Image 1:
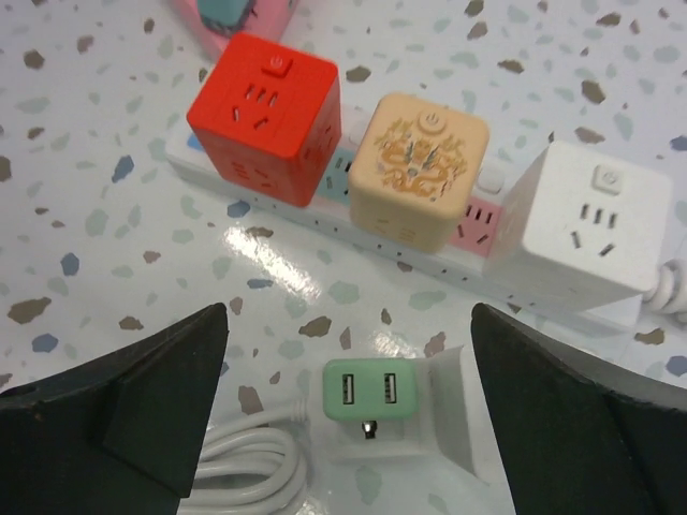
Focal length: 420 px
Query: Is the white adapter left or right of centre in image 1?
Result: Right
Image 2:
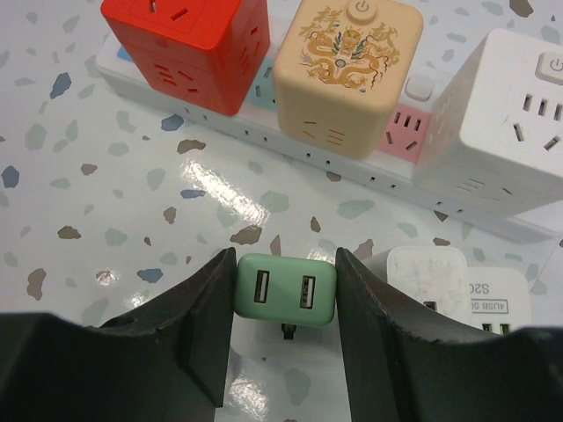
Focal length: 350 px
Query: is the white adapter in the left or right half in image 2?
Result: Right
